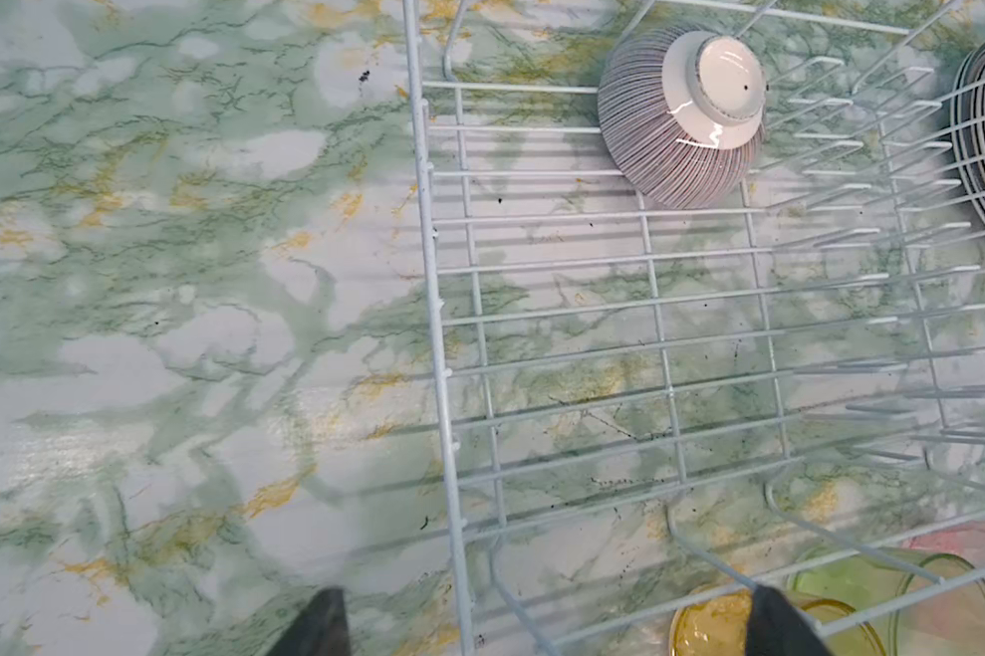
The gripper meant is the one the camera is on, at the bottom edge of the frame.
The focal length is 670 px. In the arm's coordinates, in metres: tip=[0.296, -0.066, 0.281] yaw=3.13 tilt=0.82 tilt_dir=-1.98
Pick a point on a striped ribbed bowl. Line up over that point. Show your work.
Striped ribbed bowl: at (675, 118)
Spot straight below the gripper: (326, 495)
Gap right in the picture ≈ 0.166 m
Gap up in the picture ≈ 0.188 m
Picture right, in the arm's axes = (cos(yaw), sin(yaw)) = (cos(3.13), sin(3.13)) = (-1.000, 0.012)
Picture up, in the arm's axes = (-sin(yaw), cos(yaw)) = (-0.012, -1.000)
Move = gap right × picture right + gap up × picture up = 0.166 × (-1.000, 0.012) + 0.188 × (-0.012, -1.000) = (-0.168, -0.186) m
Goal = tip + move = (0.296, -0.066) + (-0.168, -0.186) = (0.128, -0.252) m
Distance to move = √((-0.168)² + (-0.186)²) = 0.251 m
Already lined up (within 0.02 m)? 0.251 ≥ 0.02, so no
